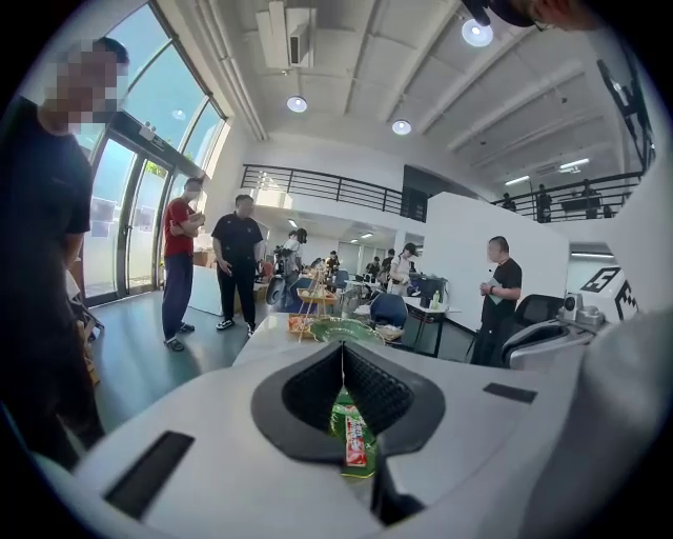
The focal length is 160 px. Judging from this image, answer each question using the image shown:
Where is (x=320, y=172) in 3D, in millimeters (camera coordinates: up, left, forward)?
(2752, 512, 4284)

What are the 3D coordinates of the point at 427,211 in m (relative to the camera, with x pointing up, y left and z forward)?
(1.784, -2.961, 4.677)

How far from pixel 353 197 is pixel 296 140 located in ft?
8.46

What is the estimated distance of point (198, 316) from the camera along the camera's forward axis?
1842 mm

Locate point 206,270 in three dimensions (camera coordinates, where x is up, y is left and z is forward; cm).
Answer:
(-7.9, 210.2, 212.8)

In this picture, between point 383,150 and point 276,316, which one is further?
point 383,150

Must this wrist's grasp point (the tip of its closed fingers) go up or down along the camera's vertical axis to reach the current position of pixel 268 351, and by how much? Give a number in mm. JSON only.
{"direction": "down", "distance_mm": 300}

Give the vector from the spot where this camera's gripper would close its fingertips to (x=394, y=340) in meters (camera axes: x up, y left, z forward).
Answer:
(-0.719, -0.578, 1.372)

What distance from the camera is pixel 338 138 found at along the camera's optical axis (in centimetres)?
419.6

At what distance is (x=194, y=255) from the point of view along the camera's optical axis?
2.22 meters

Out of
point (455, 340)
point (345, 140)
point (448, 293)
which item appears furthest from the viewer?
point (345, 140)

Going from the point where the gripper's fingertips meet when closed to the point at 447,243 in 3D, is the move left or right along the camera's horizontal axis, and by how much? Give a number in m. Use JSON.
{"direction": "right", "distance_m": 2.917}

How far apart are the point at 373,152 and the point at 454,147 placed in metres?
3.29

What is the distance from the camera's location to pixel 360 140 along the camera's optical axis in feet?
14.09

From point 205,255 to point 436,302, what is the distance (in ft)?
11.72

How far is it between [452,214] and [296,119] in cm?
547.4

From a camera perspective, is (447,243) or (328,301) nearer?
(328,301)

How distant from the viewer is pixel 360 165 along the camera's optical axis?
443.6 cm

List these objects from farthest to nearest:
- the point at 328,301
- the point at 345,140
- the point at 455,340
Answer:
the point at 345,140
the point at 455,340
the point at 328,301

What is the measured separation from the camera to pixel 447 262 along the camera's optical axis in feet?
11.95

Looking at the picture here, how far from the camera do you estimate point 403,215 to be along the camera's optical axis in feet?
16.16

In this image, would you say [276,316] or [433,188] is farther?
[433,188]

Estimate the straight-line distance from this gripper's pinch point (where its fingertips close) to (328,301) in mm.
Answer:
674

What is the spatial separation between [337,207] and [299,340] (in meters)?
4.21

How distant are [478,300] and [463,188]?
16.285 feet

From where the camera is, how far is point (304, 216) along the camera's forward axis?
474.6 centimetres

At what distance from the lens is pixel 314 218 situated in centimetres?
485.9
